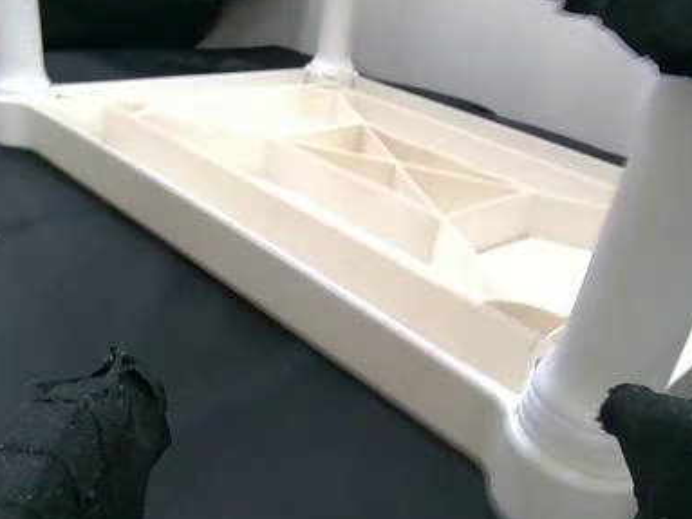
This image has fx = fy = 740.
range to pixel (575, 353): 8.1 in
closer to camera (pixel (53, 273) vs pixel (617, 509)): pixel (617, 509)
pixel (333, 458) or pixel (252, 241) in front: pixel (333, 458)
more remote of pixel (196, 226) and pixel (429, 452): pixel (196, 226)
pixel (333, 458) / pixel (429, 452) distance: 1.4 in
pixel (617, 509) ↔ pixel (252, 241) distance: 7.6 in
